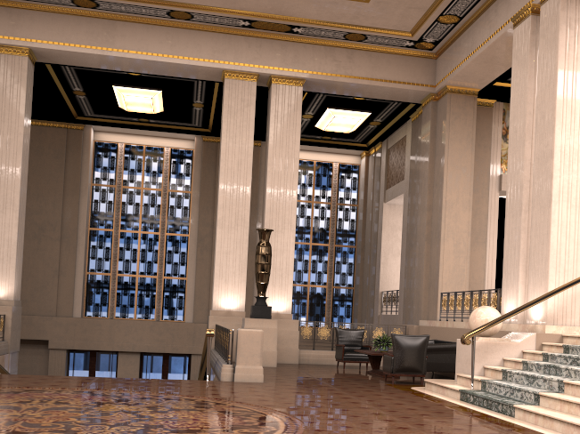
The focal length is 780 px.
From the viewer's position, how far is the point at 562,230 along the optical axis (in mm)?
11585

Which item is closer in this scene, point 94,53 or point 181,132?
point 94,53

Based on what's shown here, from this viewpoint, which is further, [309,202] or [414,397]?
[309,202]

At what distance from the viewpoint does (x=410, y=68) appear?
18218 millimetres

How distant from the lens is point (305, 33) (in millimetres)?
17678

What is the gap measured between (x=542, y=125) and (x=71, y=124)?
1557 centimetres

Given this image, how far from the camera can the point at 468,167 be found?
1755 centimetres

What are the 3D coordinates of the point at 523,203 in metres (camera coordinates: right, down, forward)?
(3.81, -0.23, 12.67)

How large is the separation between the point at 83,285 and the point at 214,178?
5.00 meters

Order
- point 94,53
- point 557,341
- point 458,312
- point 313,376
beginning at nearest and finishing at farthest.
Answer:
point 557,341
point 313,376
point 458,312
point 94,53

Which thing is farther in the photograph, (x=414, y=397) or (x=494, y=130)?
(x=494, y=130)

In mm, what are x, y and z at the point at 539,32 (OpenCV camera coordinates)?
(3987, -2944, 12650)

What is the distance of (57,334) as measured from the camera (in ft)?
74.7

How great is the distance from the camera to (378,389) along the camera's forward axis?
1145 centimetres

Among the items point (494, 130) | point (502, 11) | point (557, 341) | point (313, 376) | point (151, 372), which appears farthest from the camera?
point (151, 372)

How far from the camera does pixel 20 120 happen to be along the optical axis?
672 inches

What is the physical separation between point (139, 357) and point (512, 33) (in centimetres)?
1433

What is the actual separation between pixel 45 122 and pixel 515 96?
1504 centimetres

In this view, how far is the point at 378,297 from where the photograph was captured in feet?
74.2

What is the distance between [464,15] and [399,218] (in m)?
7.99

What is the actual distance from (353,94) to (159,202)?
8272mm

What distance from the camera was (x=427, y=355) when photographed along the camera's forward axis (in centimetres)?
1383

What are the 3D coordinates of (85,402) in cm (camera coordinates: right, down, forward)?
(-221, 202, 854)
